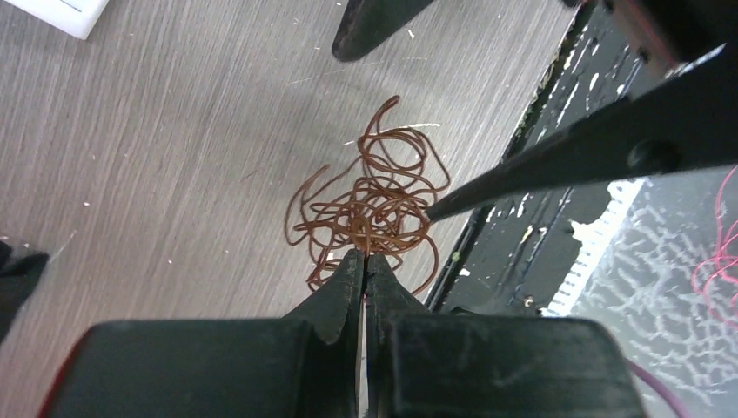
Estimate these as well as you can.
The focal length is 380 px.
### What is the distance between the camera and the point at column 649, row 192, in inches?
14 inches.

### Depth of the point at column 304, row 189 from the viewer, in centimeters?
30 centimeters.

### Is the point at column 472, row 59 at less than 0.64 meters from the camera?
Yes.

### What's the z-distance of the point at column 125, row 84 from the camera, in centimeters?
27 centimeters.

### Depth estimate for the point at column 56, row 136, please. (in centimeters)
27 centimeters.

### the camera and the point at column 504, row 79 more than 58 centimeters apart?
No.

